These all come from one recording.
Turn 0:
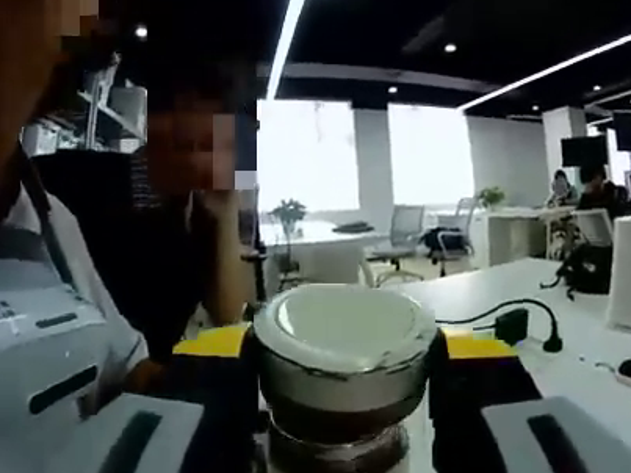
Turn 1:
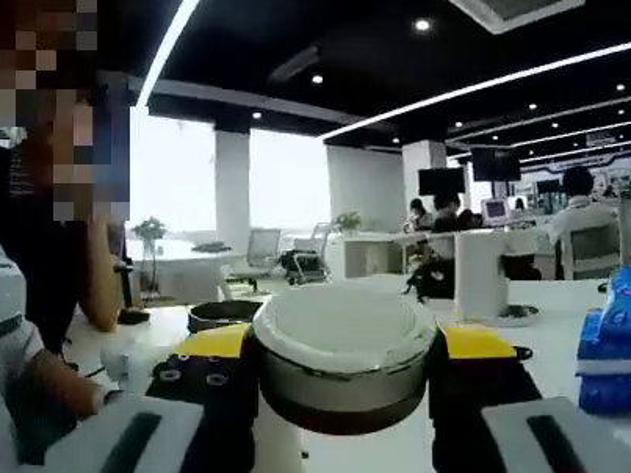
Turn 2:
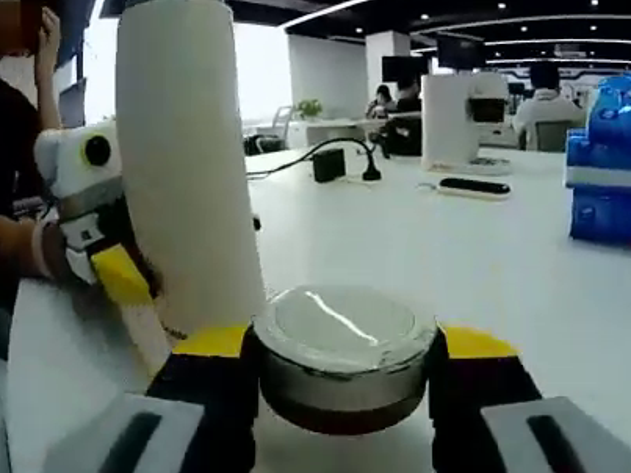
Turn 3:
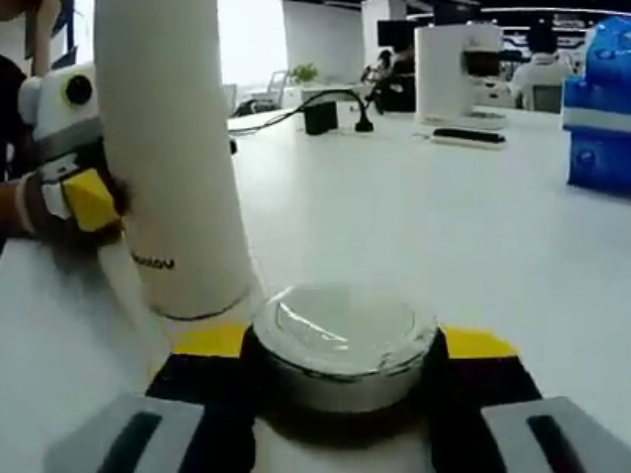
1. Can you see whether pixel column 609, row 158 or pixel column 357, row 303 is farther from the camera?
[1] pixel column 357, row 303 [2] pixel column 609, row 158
2
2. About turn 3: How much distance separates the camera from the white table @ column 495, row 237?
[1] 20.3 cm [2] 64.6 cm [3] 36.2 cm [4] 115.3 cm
1
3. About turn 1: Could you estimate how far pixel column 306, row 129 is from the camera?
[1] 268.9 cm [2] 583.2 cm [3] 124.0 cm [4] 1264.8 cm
2
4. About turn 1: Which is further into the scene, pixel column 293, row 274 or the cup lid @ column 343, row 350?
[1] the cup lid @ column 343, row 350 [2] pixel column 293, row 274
2
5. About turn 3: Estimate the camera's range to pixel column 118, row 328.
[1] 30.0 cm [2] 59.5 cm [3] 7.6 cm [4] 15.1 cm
4
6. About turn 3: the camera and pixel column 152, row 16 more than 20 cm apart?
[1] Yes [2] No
2
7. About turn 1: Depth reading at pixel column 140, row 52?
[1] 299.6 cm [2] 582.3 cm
1
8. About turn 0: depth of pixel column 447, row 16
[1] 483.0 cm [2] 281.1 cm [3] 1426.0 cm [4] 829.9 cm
2
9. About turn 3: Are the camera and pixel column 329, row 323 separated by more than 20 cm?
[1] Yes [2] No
2
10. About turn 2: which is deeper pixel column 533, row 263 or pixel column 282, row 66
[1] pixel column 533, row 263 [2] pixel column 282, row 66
2
